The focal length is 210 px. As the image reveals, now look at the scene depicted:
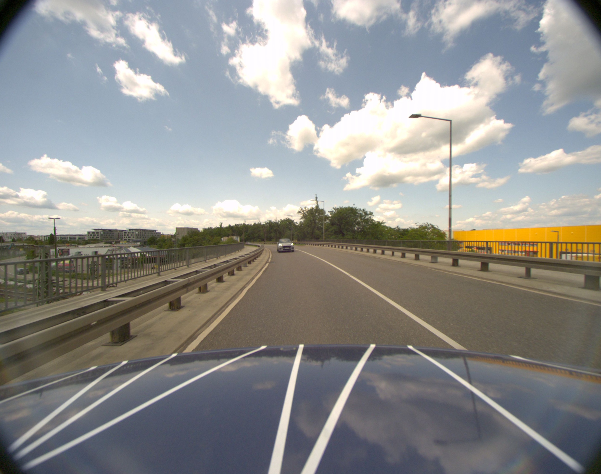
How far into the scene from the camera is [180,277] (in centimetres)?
857

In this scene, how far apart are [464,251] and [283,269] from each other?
395 inches

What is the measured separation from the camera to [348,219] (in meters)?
41.0

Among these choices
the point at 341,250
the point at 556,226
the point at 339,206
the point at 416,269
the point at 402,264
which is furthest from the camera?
the point at 556,226

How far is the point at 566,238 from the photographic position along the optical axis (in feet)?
249

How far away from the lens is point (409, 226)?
2109 inches

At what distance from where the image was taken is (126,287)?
6861 millimetres

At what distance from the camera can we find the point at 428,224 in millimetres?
48611

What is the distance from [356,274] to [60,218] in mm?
38957

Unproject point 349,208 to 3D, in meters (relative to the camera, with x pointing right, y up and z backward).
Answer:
(10.05, 6.51, -44.17)

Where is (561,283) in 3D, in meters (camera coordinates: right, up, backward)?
(7.53, -1.27, -6.12)

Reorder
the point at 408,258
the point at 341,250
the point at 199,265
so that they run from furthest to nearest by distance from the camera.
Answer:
the point at 341,250 → the point at 408,258 → the point at 199,265

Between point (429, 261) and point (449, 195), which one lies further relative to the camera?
point (449, 195)

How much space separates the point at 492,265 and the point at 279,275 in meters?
7.80

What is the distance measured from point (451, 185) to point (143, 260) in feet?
52.9

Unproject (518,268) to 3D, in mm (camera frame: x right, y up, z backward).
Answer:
(6260, -840, -6097)

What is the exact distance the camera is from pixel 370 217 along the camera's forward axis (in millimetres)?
42241

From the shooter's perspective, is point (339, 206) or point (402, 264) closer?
point (402, 264)

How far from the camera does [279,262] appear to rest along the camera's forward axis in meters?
14.7

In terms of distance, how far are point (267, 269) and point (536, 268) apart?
32.5 ft

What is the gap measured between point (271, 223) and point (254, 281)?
197ft

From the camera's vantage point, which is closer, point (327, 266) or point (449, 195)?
point (327, 266)

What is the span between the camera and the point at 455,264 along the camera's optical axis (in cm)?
873
